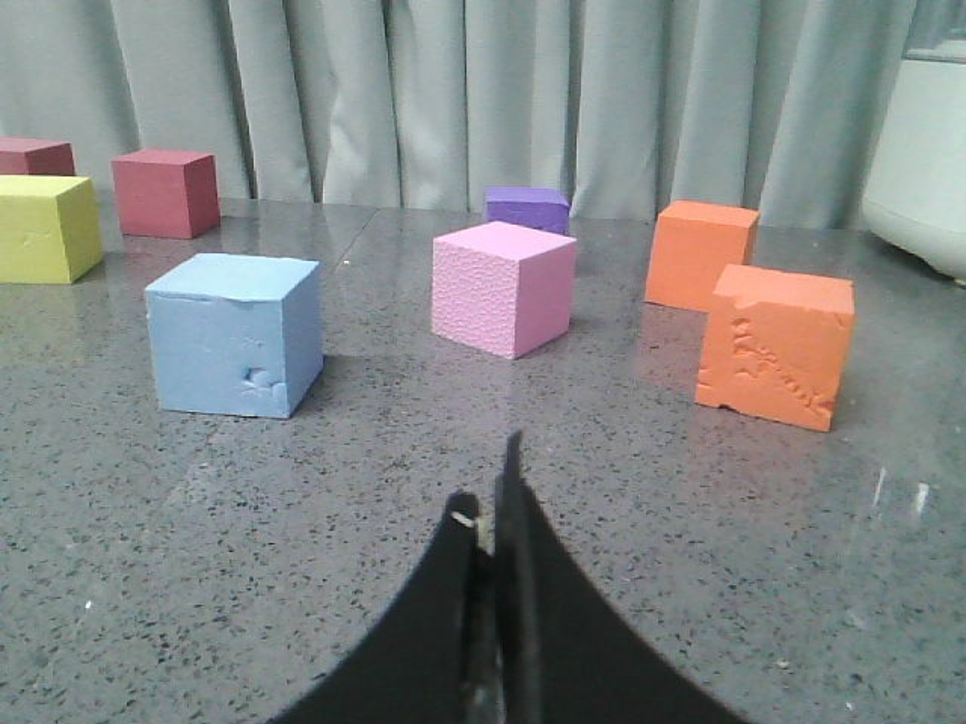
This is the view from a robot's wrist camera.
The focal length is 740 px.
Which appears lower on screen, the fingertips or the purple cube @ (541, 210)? the fingertips
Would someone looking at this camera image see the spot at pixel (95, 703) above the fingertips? no
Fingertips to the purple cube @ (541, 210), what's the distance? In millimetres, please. 444
